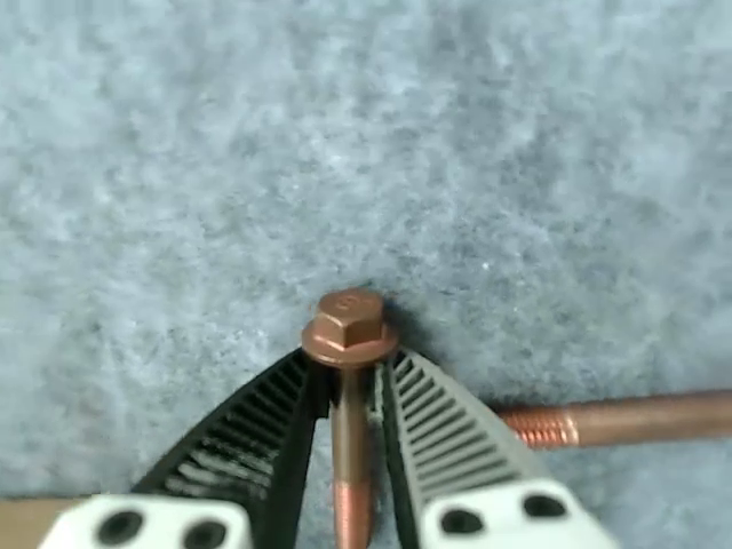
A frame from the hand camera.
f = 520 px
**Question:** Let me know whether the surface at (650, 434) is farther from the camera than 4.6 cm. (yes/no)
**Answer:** Yes

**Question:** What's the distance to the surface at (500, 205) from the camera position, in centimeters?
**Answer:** 10 cm

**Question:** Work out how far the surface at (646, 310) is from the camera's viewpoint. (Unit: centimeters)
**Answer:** 11 cm

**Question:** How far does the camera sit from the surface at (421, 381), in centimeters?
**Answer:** 10 cm

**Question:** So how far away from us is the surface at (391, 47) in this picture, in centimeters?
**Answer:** 10 cm

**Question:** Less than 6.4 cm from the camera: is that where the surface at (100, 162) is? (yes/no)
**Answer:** No

